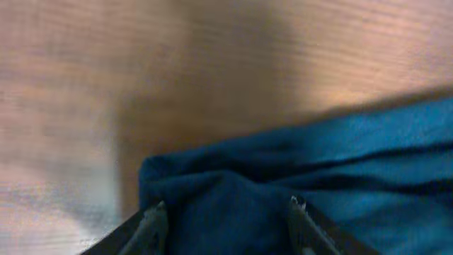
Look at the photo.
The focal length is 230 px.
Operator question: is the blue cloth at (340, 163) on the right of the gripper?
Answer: Yes.
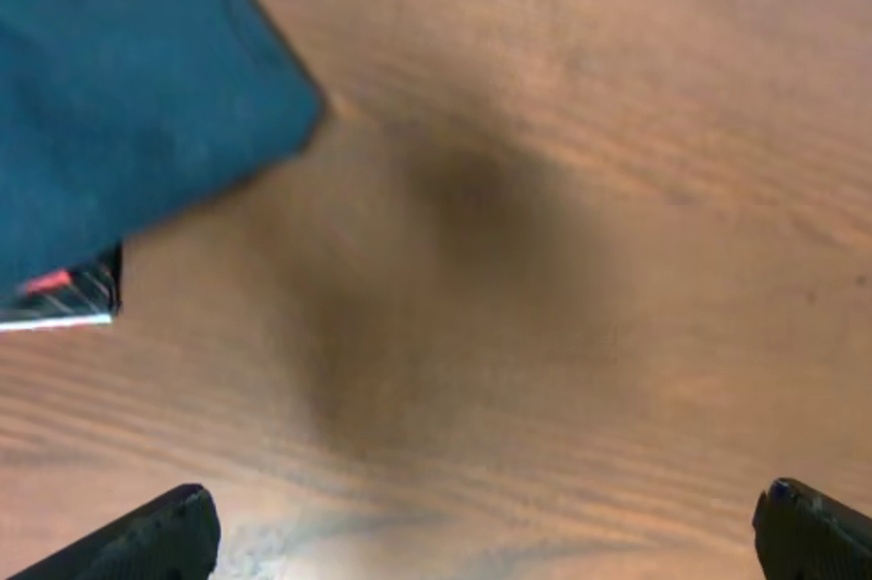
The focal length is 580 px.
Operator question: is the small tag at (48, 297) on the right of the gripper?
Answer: No.
